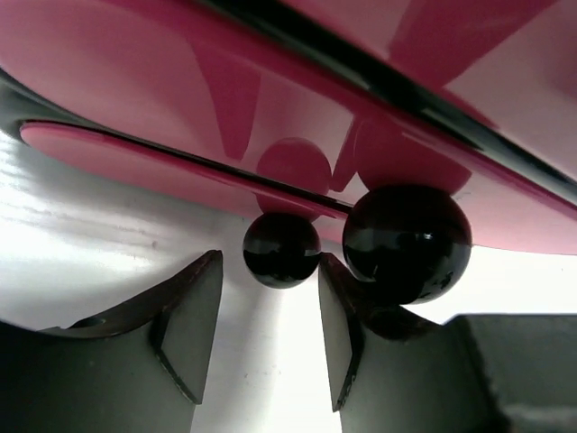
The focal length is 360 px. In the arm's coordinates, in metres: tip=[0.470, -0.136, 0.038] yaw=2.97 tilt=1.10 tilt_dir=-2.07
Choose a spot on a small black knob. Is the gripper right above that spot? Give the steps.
Small black knob: at (281, 245)
Spot straight below the gripper: (269, 259)
Error right in the picture ≈ -0.007 m, after correcting for the viewing angle (in raw pixels, the point is right of the landing spot)
Error up in the picture ≈ 0.005 m
Picture right, in the arm's axes = (cos(yaw), sin(yaw)) = (cos(2.97), sin(2.97)) = (-0.985, 0.171)
Picture up, in the arm's axes = (-sin(yaw), cos(yaw)) = (-0.171, -0.985)
Move = error right × picture right + error up × picture up = -0.007 × (-0.985, 0.171) + 0.005 × (-0.171, -0.985) = (0.006, -0.006) m
New position = tip + move = (0.470, -0.136) + (0.006, -0.006) = (0.476, -0.142) m
Distance to move = √(0.006² + (-0.006)²) = 0.008 m
Lined up (within 0.02 m)? 0.008 < 0.02, so yes
